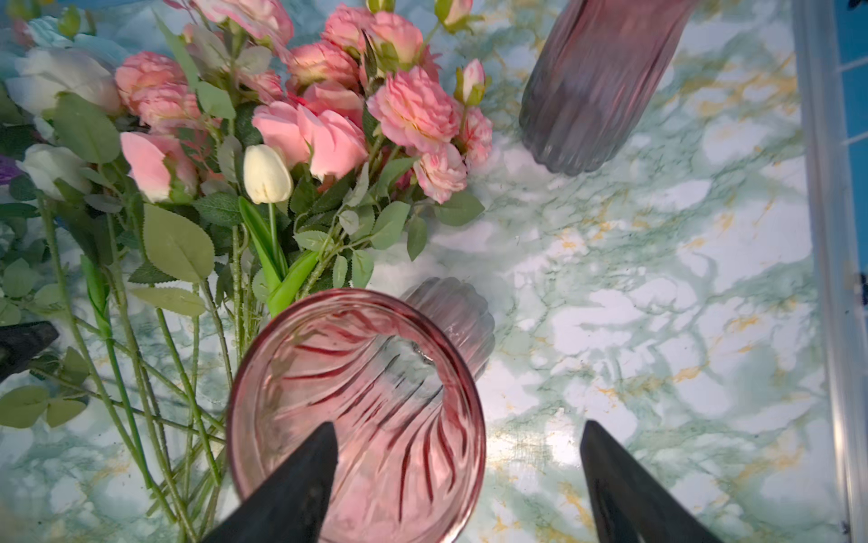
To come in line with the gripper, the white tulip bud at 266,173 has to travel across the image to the right.
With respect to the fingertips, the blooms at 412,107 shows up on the left side of the frame.
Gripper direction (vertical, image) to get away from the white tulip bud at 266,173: down.
